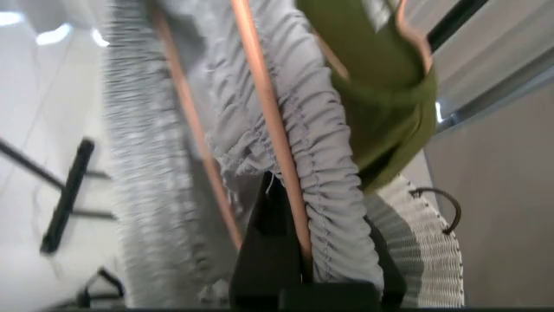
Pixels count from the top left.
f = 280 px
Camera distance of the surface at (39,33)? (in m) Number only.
1.140
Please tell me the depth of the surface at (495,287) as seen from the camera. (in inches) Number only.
43.3
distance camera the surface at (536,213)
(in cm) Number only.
101.9
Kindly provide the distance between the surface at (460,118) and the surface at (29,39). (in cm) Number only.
206.5
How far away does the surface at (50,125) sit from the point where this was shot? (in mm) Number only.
1057
